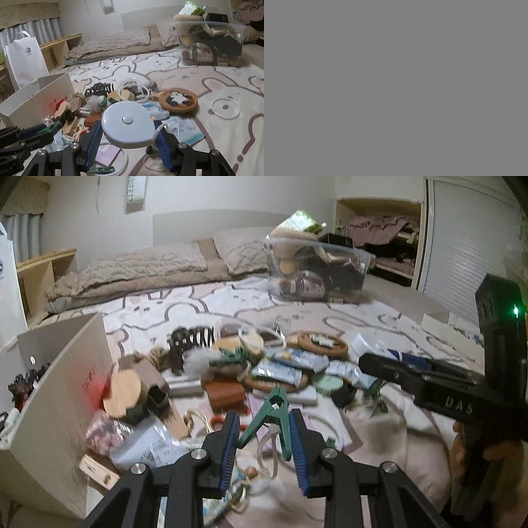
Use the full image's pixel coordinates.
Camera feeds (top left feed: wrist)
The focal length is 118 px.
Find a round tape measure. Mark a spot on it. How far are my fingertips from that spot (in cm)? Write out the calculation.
Where the fingertips would meet: pixel (129, 125), depth ≈ 12.9 cm
Round tape measure: pixel (127, 125), depth ≈ 10.8 cm
Forward = object depth − fingertip depth = 10.8 − 12.9 = -2.1 cm
Right of the fingertips ≈ -0.2 cm
Down from the fingertips ≈ -0.6 cm
Distance = √(forward² + right² + down²) = √((-2.1)² + (-0.2)² + (-0.6)²) = 2.2 cm
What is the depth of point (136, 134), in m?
0.100
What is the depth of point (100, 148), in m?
0.205
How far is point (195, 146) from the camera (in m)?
0.165
